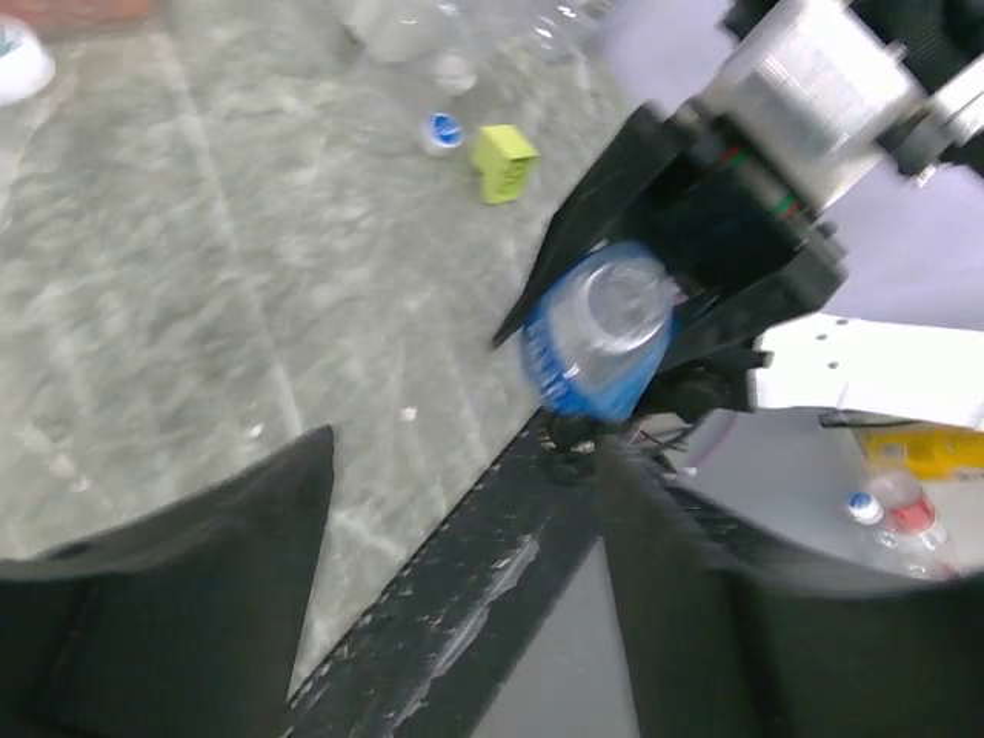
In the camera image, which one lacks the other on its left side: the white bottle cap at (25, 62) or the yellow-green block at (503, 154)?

The white bottle cap.

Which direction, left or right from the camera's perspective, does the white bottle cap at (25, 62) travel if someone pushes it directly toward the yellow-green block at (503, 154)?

Right.

